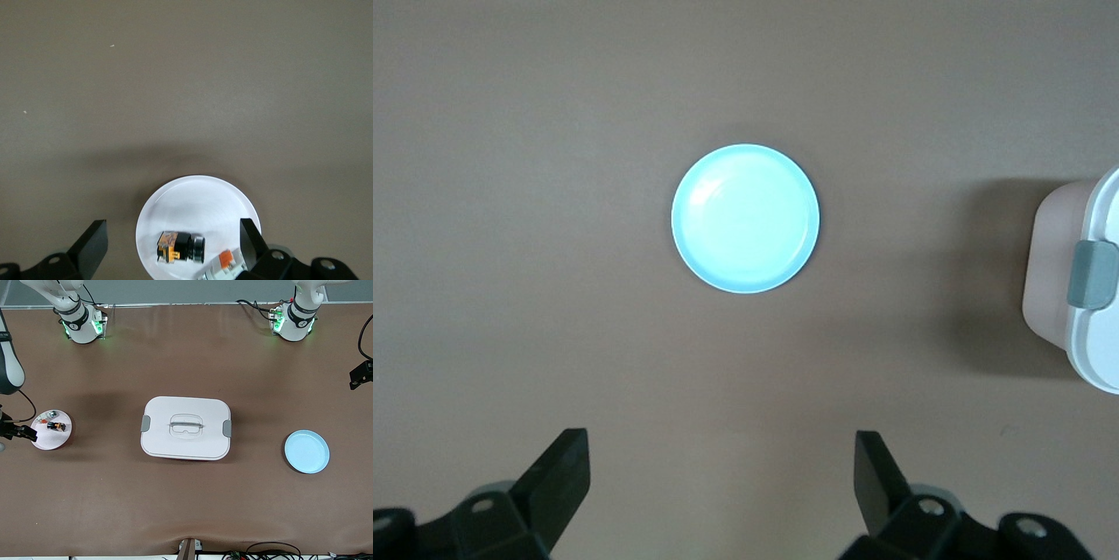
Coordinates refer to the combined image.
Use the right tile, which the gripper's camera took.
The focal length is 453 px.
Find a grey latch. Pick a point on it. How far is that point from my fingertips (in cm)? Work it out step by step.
Where the fingertips would meet: pixel (721, 456), depth ≈ 16.4 cm
Grey latch: pixel (1094, 274), depth ≈ 42.2 cm
Ahead = object depth − fingertip depth = 42.2 − 16.4 = 25.8 cm
Right of the fingertips ≈ 33.6 cm
Down from the fingertips ≈ -7.2 cm
Distance = √(ahead² + right² + down²) = √(25.8² + 33.6² + (-7.2)²) = 43.0 cm
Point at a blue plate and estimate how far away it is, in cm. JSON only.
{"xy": [744, 217], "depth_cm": 57.7}
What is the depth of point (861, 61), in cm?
54.9
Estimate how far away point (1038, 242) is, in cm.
54.1
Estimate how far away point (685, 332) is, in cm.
61.0
